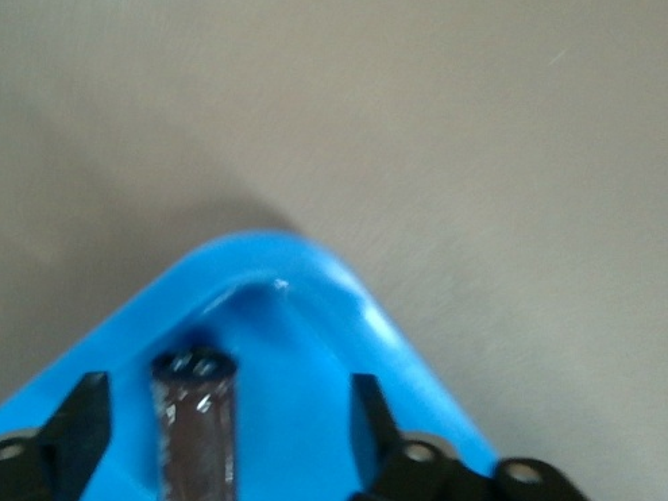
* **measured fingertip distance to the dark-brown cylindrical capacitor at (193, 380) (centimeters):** 1.6
